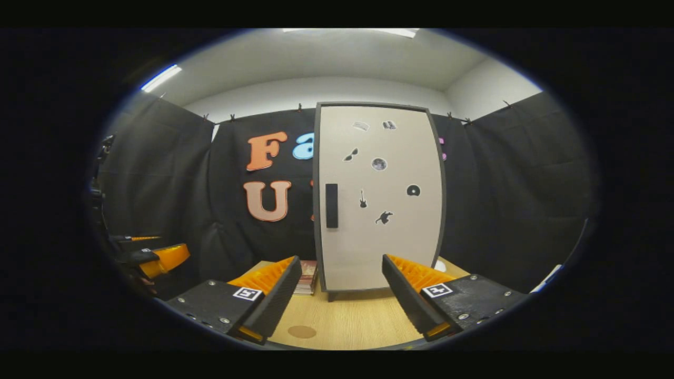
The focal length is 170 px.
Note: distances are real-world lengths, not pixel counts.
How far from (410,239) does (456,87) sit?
2.43m

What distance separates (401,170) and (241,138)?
1.14 meters

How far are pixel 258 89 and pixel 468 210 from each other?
9.052ft

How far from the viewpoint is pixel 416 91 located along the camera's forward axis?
168.9 cm

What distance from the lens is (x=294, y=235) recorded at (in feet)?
3.50

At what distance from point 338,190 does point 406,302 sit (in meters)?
0.41

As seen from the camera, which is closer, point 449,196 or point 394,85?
point 449,196

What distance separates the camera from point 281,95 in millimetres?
1651

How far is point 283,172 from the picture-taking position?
1053mm

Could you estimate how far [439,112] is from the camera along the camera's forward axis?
5.514 feet

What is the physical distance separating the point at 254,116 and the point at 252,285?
1.37m

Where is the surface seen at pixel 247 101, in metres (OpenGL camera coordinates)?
(-1.171, 1.343, -1.631)

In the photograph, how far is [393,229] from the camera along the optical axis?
0.47 meters

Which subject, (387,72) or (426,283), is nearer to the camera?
(426,283)

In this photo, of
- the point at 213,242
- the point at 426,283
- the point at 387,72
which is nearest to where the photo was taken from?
the point at 426,283

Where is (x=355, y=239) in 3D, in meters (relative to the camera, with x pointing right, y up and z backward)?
(0.053, -0.154, -0.481)

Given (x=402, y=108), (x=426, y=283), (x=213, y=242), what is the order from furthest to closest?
(x=213, y=242) > (x=402, y=108) > (x=426, y=283)

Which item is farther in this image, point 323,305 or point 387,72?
point 387,72

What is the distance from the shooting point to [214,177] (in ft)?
3.24

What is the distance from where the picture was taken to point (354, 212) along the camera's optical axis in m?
0.48

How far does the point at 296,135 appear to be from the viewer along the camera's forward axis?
3.496 ft

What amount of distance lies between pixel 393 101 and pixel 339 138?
172.8 cm

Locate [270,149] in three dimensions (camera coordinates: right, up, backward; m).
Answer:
(-0.455, 0.342, -1.043)
